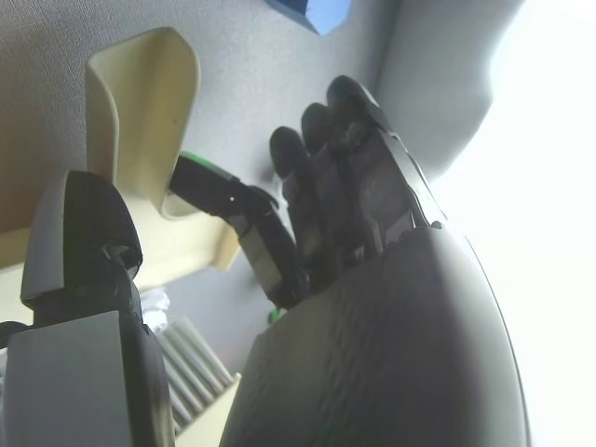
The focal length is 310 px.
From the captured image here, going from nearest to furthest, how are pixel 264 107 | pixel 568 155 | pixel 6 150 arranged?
pixel 6 150
pixel 264 107
pixel 568 155

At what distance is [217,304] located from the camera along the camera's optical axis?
0.315 meters

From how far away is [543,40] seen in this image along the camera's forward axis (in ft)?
0.686

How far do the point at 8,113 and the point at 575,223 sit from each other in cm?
40.2

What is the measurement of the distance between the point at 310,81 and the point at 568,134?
0.212 m

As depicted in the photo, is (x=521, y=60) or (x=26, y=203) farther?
(x=521, y=60)

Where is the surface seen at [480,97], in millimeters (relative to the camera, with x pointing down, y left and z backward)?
(-105, -120, -228)

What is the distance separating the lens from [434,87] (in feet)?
0.812

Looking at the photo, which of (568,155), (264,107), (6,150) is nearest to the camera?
(6,150)

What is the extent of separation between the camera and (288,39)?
178 mm

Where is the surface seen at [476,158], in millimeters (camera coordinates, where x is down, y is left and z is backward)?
(-72, -143, -279)

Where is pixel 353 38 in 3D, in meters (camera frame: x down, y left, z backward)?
(-0.145, -0.025, -0.222)

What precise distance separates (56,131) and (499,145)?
298 mm

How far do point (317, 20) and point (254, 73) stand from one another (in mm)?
53

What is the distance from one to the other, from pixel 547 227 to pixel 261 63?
0.301 metres

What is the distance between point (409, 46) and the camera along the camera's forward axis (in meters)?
0.247

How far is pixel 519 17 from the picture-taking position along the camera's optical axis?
0.187m

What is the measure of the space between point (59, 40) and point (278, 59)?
0.362 feet

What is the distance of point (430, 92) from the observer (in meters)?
0.252

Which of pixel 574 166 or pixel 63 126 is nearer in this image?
pixel 63 126

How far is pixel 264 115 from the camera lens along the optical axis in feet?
0.666

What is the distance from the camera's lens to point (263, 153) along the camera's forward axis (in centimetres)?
22.6
